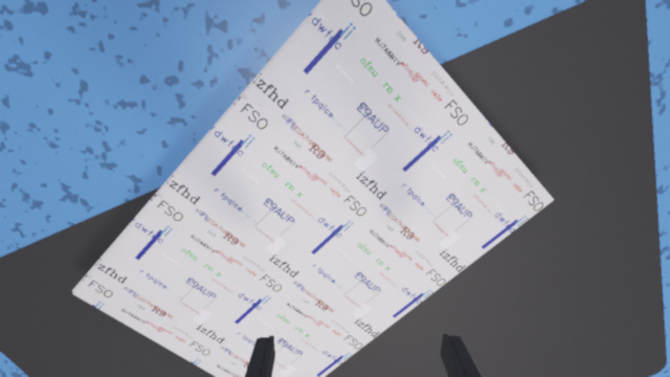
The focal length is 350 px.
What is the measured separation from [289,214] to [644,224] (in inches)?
7.03

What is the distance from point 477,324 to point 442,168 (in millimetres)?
107

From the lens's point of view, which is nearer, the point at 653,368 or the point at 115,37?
the point at 115,37

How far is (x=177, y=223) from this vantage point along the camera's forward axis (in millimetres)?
154

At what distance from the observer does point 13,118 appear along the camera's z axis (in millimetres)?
147

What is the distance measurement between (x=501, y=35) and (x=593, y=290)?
15.0 cm

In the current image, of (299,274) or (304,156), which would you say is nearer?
(304,156)

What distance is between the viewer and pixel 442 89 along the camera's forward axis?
0.136 metres

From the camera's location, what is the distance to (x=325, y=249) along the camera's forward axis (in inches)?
6.37

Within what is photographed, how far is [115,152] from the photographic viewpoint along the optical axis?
0.154m

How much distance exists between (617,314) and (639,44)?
148mm

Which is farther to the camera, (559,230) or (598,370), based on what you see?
(598,370)

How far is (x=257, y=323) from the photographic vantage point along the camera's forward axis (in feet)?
0.581

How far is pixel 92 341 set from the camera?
0.195 meters

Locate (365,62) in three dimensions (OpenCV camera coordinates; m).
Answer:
(0.011, -0.047, 0.131)

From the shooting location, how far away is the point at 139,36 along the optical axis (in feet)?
0.448

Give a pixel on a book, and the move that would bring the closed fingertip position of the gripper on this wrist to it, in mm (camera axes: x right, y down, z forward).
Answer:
(317, 204), offset (-16, -47, 30)

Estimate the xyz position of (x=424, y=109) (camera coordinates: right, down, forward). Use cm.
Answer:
(3.5, -3.1, 13.8)
